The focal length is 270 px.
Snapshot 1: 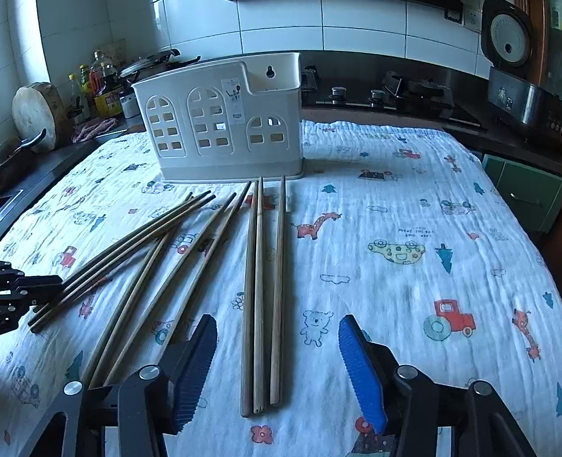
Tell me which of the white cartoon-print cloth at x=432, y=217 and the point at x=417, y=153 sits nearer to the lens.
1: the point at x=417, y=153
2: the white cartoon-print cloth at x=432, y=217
2
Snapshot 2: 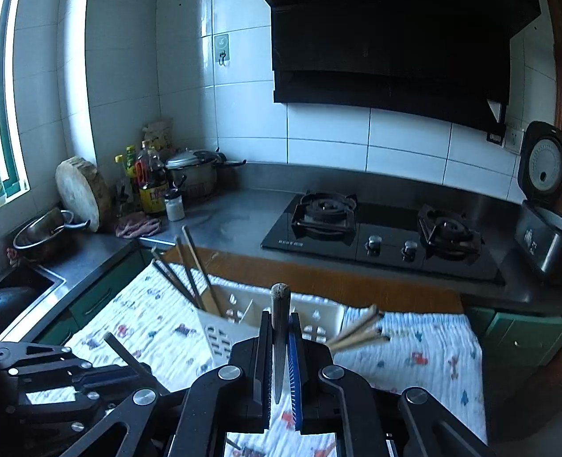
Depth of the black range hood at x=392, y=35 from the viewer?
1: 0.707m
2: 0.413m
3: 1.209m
1
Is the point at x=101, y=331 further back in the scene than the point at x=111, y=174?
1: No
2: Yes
1
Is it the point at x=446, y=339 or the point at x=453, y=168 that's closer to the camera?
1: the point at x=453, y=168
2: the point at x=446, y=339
2
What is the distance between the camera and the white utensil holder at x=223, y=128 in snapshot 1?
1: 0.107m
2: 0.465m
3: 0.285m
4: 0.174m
3
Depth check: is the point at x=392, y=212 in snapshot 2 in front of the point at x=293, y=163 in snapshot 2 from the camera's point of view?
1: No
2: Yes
2
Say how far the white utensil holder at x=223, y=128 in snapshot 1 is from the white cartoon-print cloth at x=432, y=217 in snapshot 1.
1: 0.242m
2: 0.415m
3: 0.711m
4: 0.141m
1
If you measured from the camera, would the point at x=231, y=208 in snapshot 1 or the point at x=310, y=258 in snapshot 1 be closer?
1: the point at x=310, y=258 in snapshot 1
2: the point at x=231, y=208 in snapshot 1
1
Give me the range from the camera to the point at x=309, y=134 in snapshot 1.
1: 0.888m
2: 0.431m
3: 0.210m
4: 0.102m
2
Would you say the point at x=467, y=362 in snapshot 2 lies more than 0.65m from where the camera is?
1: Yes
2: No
2
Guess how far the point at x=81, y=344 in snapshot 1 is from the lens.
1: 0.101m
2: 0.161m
2
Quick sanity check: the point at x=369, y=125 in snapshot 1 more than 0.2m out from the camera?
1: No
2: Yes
2
